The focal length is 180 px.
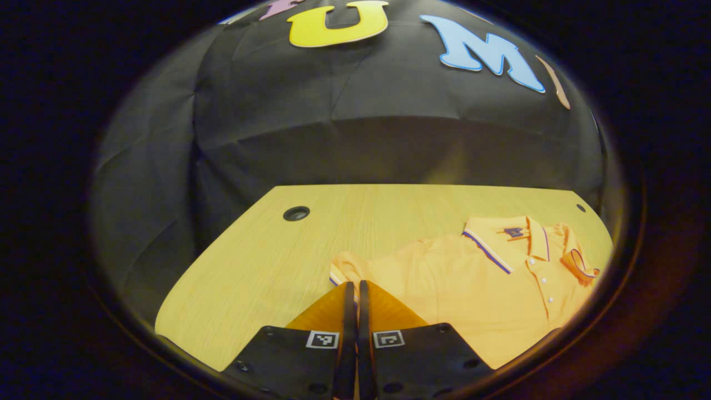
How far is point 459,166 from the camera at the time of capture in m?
0.387

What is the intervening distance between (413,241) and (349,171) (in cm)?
28.2

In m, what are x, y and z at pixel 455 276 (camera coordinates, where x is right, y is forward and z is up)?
(0.121, 0.176, -0.098)

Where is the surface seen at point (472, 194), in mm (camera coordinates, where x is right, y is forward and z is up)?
(276, 356, 29)

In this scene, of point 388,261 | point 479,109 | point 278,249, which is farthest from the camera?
point 479,109

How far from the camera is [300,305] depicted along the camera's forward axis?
16.1 centimetres

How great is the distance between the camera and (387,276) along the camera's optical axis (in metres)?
0.192

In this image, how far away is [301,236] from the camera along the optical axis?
27.7 cm

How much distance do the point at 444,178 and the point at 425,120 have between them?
6.68 inches

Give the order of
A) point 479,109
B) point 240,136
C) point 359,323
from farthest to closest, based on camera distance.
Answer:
1. point 240,136
2. point 479,109
3. point 359,323

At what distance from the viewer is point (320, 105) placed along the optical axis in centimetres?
37.4

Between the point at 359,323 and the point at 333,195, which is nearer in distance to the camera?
the point at 359,323

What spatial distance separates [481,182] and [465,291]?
368 mm

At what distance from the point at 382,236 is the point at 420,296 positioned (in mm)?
124

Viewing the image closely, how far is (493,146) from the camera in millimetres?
333

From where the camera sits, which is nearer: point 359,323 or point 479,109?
point 359,323

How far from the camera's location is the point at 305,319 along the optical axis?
0.078m

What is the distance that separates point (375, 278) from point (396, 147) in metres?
0.337

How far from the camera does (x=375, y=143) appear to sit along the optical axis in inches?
15.88

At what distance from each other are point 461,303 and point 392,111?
428mm

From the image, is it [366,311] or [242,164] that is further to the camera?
[242,164]

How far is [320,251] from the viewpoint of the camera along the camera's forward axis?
24.5 centimetres

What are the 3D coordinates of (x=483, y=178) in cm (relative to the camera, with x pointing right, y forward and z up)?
(34.3, 38.4, 8.2)
